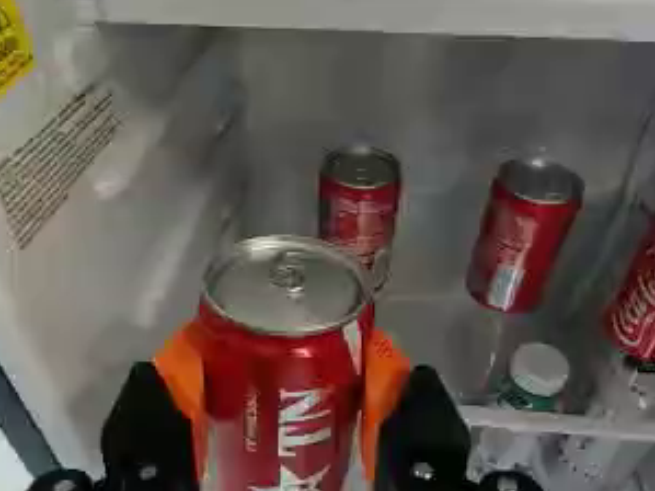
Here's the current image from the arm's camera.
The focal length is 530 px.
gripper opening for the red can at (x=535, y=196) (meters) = 0.052
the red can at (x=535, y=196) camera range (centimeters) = 34.1
